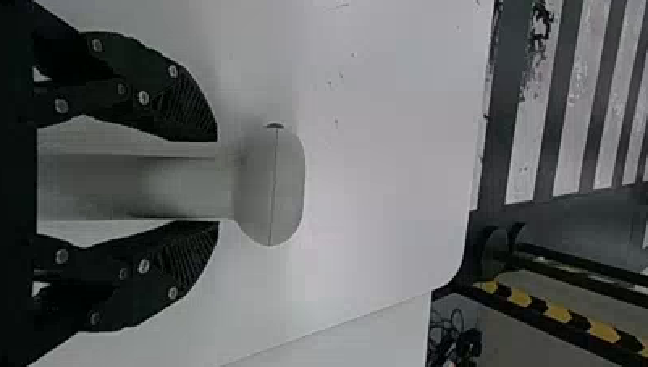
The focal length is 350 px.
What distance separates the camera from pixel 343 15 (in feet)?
0.880

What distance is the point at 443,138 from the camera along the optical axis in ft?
1.209

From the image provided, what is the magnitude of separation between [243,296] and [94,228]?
0.353ft

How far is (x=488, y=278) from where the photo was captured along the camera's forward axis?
2050mm

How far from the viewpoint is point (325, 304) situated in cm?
30.5

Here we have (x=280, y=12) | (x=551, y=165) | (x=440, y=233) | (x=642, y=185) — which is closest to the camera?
(x=280, y=12)

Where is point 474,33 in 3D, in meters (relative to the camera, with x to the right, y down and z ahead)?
(0.163, -0.163, 0.373)

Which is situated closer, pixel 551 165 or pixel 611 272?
pixel 611 272

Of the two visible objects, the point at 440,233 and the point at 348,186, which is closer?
the point at 348,186

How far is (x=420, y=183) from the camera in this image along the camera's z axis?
0.358 meters

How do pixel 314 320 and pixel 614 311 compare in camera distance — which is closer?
pixel 314 320

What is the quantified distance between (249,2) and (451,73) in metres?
0.226

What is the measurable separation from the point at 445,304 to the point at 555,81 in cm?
163.3

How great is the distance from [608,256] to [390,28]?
15.490ft

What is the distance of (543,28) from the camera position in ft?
6.728

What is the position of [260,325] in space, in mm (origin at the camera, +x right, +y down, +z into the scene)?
(-48, 108, 268)

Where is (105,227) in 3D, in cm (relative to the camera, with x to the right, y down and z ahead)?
(-12.1, 2.4, 19.6)

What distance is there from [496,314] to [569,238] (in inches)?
56.73

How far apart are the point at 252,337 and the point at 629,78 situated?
4.327 metres

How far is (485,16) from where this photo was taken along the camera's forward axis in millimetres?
380

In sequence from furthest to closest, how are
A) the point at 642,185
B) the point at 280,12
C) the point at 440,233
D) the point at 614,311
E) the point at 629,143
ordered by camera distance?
the point at 642,185 > the point at 629,143 > the point at 614,311 > the point at 440,233 > the point at 280,12

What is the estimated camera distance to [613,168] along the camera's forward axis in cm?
337.2

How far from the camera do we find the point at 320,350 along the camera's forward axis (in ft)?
1.119
